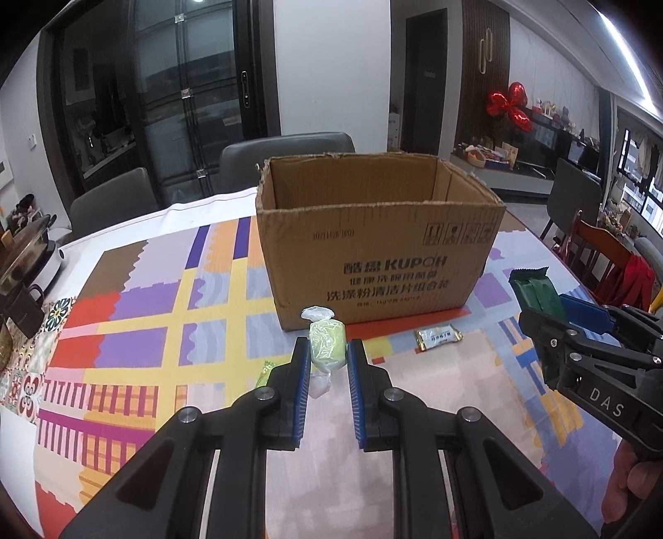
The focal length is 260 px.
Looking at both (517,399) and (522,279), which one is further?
(517,399)

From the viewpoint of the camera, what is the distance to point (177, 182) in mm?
1303

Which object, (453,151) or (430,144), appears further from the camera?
(430,144)

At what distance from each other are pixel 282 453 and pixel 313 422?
0.042 meters

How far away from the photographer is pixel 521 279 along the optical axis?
0.147m

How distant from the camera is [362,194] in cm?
32.8

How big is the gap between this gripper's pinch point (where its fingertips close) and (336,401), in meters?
0.125

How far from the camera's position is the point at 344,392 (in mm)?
233

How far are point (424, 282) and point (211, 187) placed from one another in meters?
1.514

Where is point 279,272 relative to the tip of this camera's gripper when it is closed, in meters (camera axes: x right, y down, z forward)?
(-0.042, -0.043, 0.088)

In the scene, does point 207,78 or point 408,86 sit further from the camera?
point 408,86

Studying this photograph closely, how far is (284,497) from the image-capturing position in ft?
0.515

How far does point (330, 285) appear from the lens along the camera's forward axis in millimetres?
238

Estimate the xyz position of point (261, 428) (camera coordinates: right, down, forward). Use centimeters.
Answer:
(-1.9, 4.2, 6.3)

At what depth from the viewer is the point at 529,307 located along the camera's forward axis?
5.27 inches

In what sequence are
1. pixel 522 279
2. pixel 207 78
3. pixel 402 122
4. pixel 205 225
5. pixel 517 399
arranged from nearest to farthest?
pixel 522 279, pixel 517 399, pixel 205 225, pixel 207 78, pixel 402 122

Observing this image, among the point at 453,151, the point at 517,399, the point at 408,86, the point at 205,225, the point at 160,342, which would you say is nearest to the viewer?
the point at 517,399

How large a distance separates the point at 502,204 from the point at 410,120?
3.574 meters

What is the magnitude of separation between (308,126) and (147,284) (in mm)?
1165

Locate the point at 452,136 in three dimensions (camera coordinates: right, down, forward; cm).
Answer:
(126.9, -148.5, 206.8)

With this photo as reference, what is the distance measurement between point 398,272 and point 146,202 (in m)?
0.770

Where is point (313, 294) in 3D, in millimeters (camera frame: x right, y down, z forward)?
(-15, 12, 243)

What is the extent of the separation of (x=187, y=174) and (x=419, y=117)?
2.874 m

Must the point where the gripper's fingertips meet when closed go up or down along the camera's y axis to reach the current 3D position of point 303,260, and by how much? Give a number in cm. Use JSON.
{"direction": "up", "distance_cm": 5.3}

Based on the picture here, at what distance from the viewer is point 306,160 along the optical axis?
11.35 inches

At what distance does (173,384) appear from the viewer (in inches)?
9.13

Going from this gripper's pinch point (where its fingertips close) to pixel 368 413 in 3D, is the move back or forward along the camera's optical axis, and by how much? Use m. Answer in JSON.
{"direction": "back", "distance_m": 0.061}
